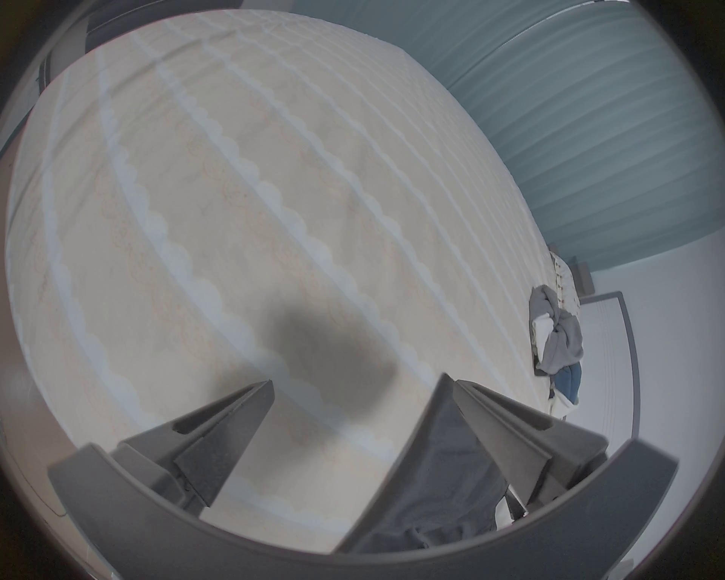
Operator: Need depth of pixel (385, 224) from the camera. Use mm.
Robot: 179
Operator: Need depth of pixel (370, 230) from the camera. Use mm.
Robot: 168
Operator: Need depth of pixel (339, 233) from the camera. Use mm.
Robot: 151
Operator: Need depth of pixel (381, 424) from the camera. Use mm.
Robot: 135
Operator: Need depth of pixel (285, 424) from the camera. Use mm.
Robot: 101
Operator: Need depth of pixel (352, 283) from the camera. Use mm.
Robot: 148
